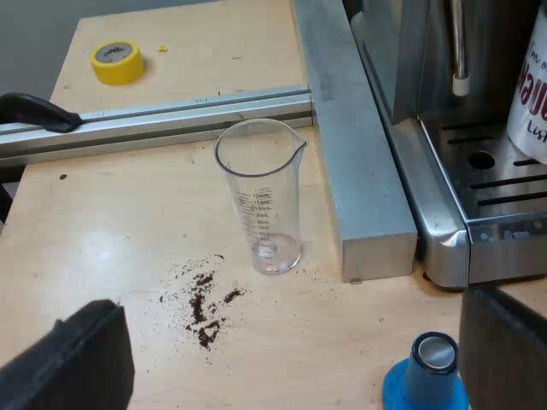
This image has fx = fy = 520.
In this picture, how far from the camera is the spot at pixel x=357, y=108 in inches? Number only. 17.5
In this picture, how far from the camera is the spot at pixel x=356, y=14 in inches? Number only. 21.0
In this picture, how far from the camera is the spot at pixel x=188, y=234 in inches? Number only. 17.1
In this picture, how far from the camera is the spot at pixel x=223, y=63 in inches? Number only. 24.3
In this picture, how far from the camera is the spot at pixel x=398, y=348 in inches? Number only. 13.6
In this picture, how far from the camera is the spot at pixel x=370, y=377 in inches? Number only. 13.2
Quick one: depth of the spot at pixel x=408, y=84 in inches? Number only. 15.6
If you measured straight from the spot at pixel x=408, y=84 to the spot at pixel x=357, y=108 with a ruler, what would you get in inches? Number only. 2.2
